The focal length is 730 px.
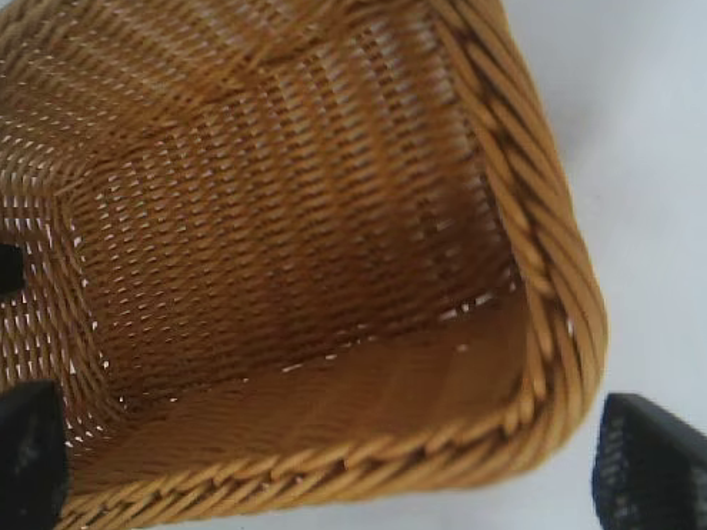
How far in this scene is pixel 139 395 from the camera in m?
0.358

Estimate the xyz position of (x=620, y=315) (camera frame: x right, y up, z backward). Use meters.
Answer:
(0.099, -0.019, -0.274)

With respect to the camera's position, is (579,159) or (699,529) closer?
(699,529)

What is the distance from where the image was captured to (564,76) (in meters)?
0.286

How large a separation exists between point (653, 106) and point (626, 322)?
3.13 inches

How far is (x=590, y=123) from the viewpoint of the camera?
280 millimetres

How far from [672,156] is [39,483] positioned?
236 millimetres

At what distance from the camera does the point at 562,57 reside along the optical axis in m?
0.287

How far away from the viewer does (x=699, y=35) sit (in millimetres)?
262

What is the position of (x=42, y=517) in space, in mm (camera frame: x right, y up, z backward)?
(-48, -39, -111)

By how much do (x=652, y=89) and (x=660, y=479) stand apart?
0.203 metres

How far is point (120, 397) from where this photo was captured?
1.178ft

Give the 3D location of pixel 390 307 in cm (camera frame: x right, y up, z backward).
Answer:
(1.5, -1.8, -29.6)

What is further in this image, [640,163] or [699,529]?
[640,163]

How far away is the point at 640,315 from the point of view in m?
0.270

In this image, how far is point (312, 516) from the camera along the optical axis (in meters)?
0.349

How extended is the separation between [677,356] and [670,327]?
0.034ft

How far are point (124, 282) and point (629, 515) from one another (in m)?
0.298

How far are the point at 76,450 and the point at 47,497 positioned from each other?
0.230 metres

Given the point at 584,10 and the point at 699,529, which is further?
the point at 584,10

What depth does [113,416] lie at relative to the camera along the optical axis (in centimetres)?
34.9
